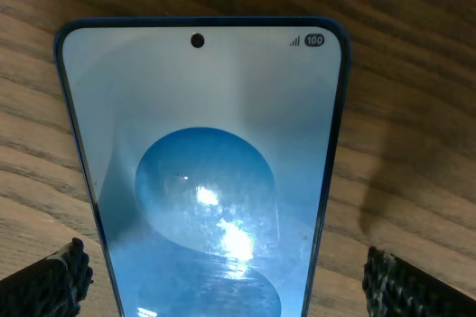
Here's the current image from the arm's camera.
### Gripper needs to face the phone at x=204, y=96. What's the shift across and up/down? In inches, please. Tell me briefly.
Needs 0.2 inches to the left and 2.1 inches up to point at the phone at x=204, y=96.

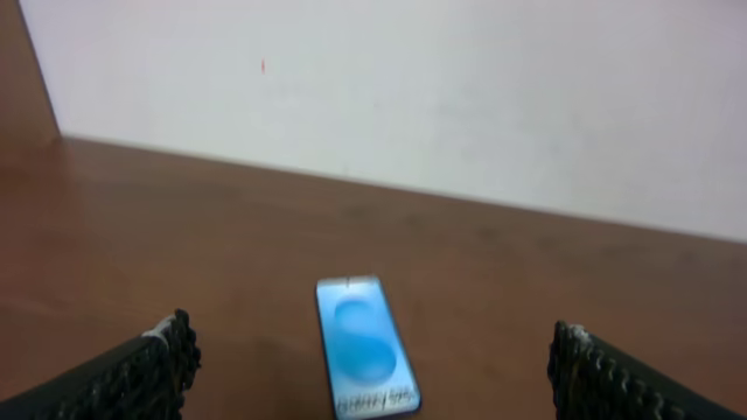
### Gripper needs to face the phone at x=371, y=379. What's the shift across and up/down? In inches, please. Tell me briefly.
Needs 0.2 inches to the left and 8.1 inches down to point at the phone at x=371, y=379.

